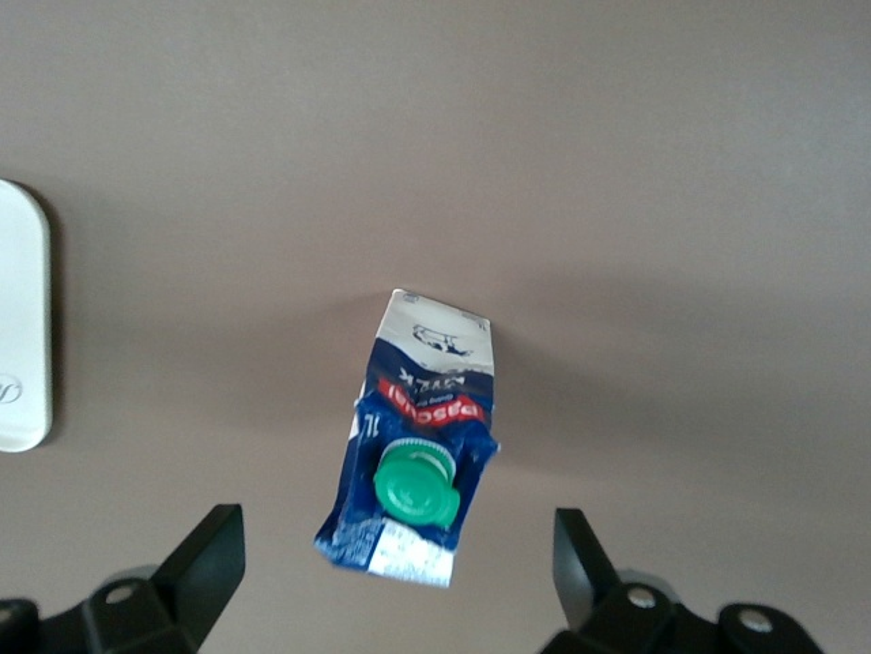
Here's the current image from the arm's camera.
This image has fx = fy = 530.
Determine the left-right offset of the green cap at x=415, y=473 from the fingertips.
=> right: 0.2 centimeters
What's the remaining forward stroke to the green cap at x=415, y=473?
=> about 3.9 centimeters
